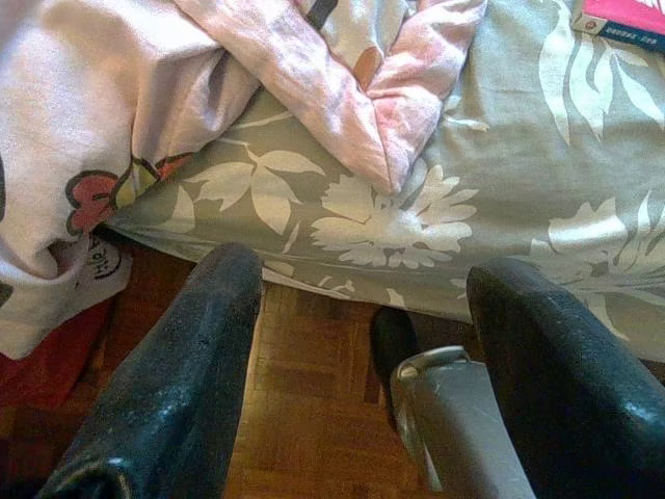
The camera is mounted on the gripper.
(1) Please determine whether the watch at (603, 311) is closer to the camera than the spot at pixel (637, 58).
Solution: I don't see the watch anywhere in the frame.
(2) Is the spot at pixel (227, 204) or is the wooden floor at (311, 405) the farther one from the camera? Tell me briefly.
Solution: The farther one is the wooden floor at (311, 405).
